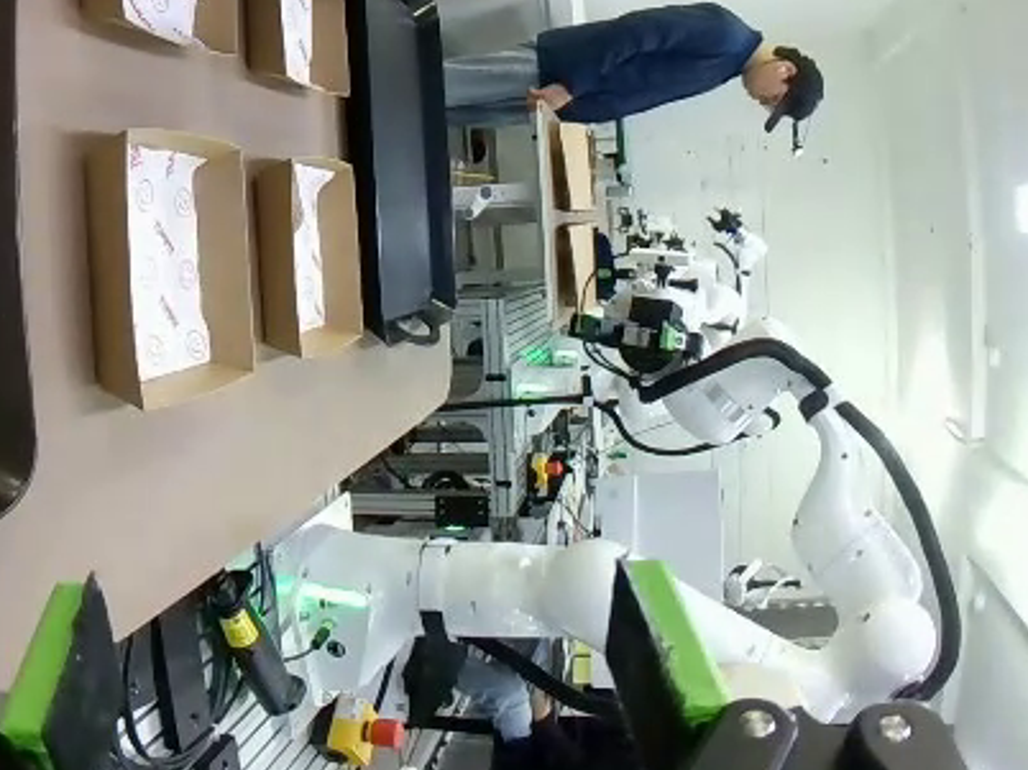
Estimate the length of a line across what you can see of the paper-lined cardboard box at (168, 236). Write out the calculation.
Actual size ~ 15.7 cm
Edge pixels: (164, 133), (177, 403)
Size in pixels = sqrt((177 - 164)**2 + (403 - 133)**2) = 270 px
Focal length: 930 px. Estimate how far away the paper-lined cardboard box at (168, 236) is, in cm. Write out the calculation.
Distance = focal length * actual size / size in pixels = 930 * 15.7 / 270 = 54.1 cm
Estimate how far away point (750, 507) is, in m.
3.930
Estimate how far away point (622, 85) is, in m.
2.390
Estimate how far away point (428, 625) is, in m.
1.010
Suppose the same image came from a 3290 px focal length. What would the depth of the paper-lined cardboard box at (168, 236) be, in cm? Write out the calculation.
Distance = focal length * actual size / size in pixels = 3290 * 15.7 / 270 = 191.3 cm
